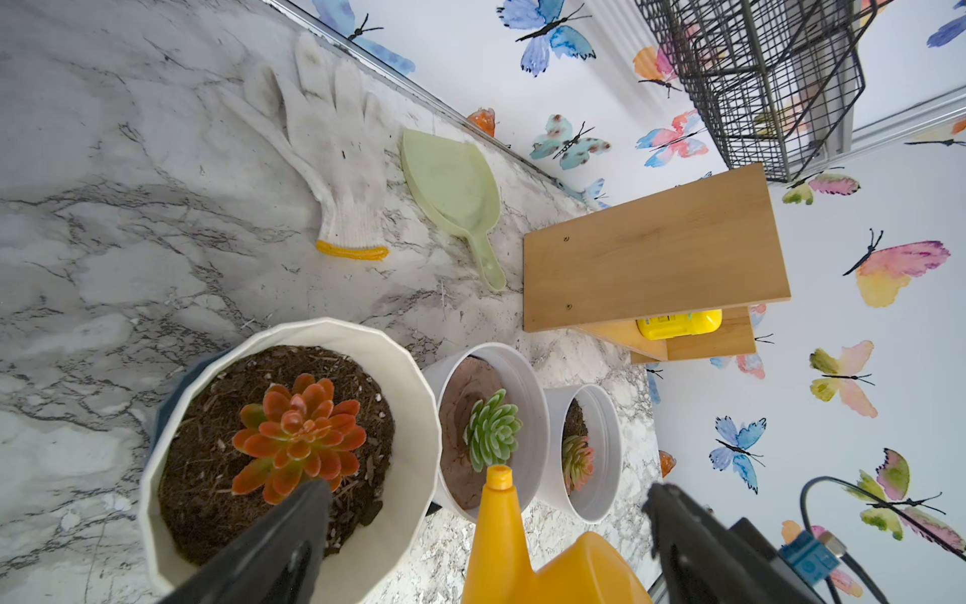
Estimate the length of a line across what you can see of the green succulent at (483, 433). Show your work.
Actual size: about 5.0 cm
Edge pixels: (464, 441), (519, 420)
Apparent size = sqrt((519 - 464)^2 + (441 - 420)^2) = 59 px
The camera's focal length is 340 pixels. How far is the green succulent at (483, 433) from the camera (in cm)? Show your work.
Distance = focal length * actual size / apparent size = 340 * 5.0 / 59 = 28.8 cm
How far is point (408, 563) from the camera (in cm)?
31.9
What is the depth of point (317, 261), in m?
0.309
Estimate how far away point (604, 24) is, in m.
0.408
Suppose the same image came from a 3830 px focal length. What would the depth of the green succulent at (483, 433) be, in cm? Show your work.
Distance = focal length * actual size / apparent size = 3830 * 5.0 / 59 = 324.6 cm
